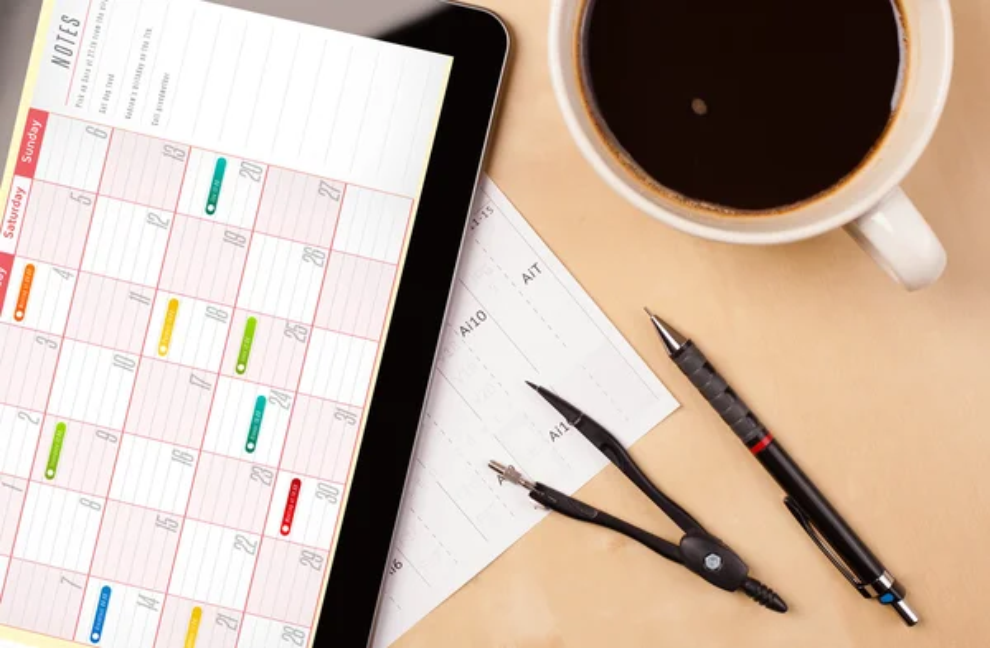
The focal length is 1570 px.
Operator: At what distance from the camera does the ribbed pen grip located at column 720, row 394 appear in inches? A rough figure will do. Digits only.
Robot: 21
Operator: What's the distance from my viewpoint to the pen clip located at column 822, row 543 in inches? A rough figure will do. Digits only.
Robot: 21
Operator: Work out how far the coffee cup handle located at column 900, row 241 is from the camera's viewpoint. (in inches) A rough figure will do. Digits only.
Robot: 18
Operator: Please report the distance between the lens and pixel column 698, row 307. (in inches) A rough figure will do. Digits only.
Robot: 21
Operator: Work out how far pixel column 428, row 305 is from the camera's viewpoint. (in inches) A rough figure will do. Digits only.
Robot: 21
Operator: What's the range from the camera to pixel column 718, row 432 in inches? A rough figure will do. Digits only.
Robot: 22
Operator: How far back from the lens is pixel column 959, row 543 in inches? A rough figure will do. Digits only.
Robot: 21
